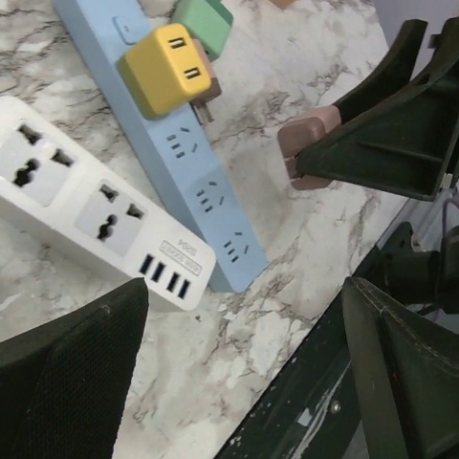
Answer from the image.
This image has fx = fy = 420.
If the gripper moves left in the camera's view, relative to the yellow plug is it heading toward it or away from it? toward it
Would the blue power strip have to move leftward in the picture to reach its centre? no
Which sideways error, left or right from the camera's view, does the gripper have when the blue power strip is the reference? right
